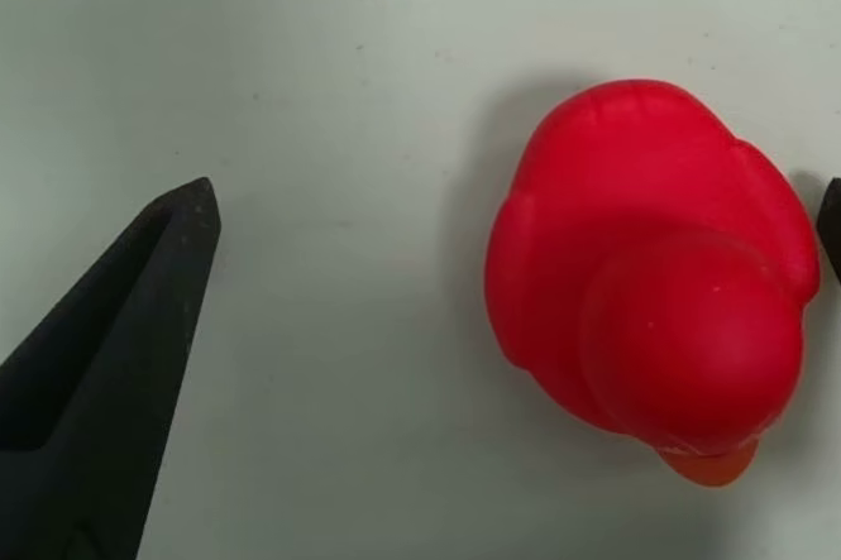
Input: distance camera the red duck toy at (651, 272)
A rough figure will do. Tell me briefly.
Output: From the lens, the red duck toy at (651, 272) is about 10 centimeters away.
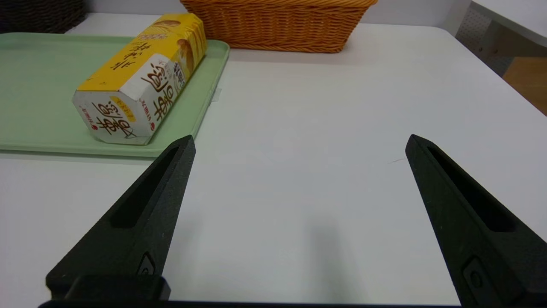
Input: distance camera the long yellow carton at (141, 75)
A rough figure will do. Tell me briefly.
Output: From the lens, the long yellow carton at (141, 75) is about 25 centimeters away.
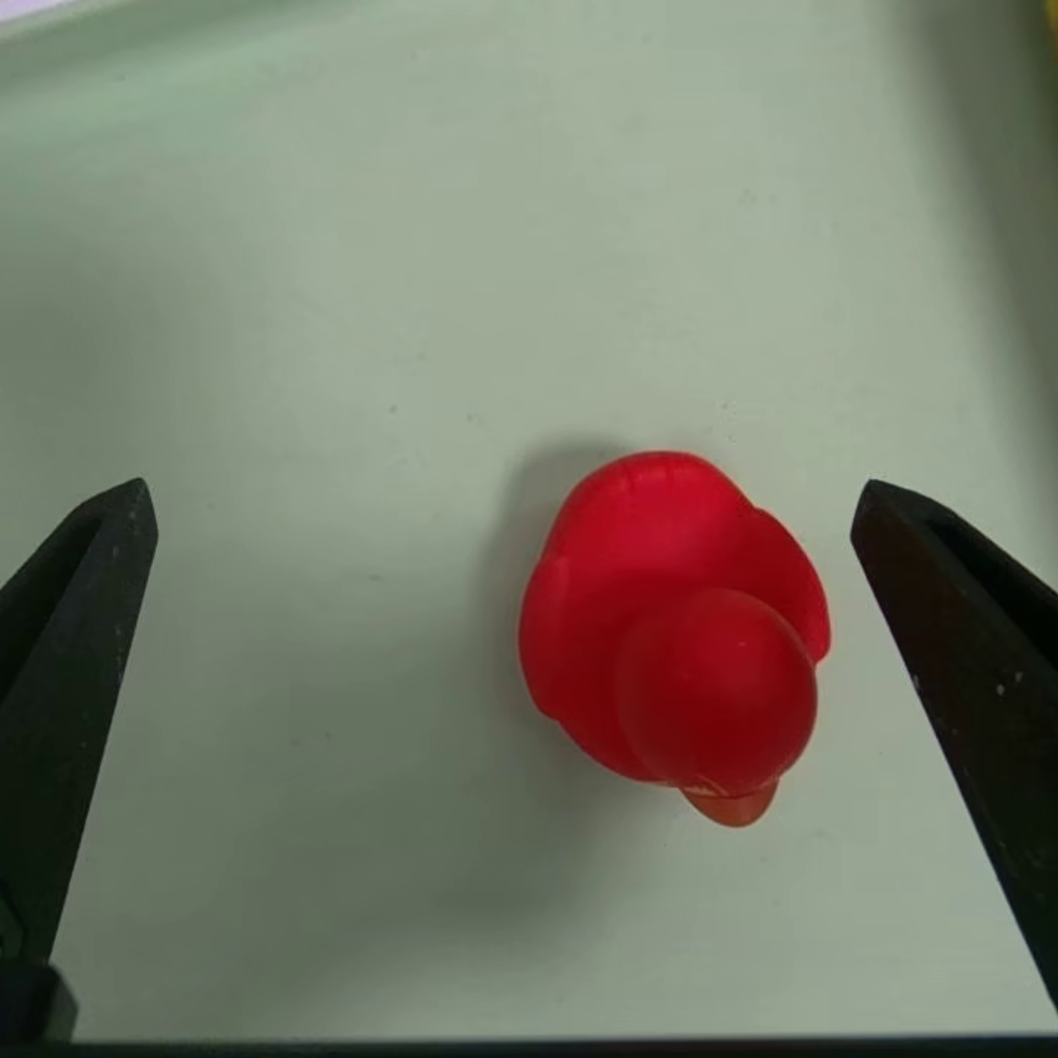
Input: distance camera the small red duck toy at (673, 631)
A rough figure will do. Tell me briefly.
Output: From the lens, the small red duck toy at (673, 631) is about 12 centimeters away.
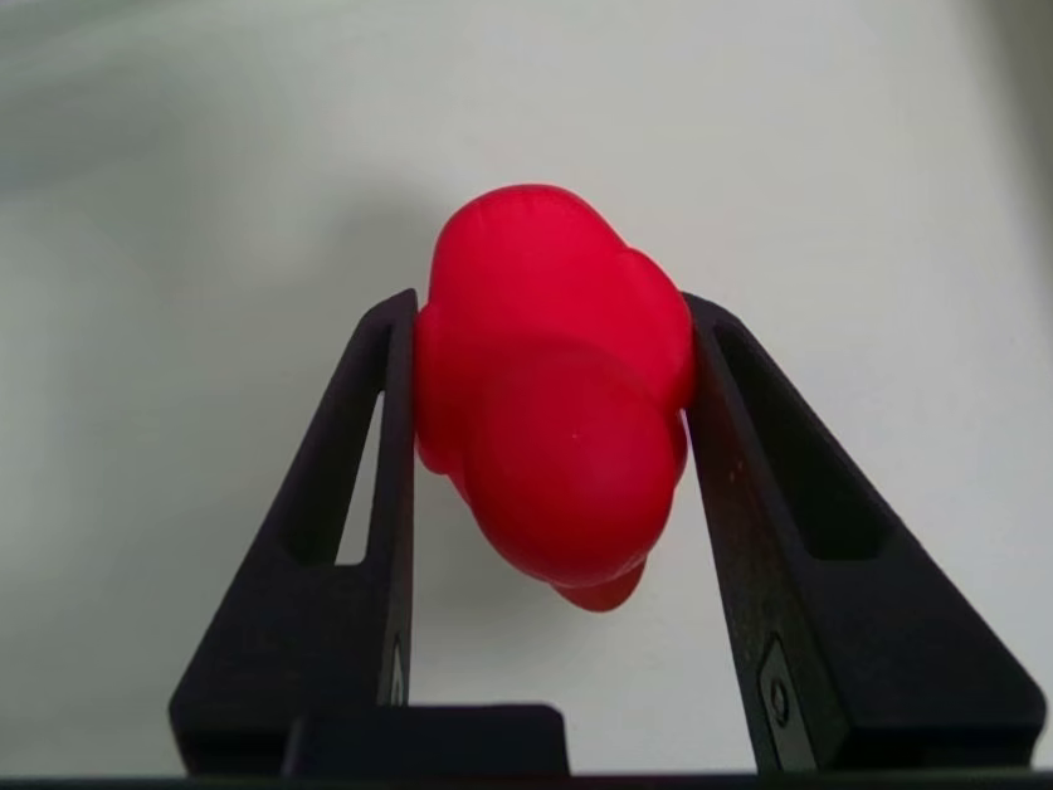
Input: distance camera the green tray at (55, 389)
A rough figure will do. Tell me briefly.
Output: From the lens, the green tray at (55, 389) is about 19 centimeters away.
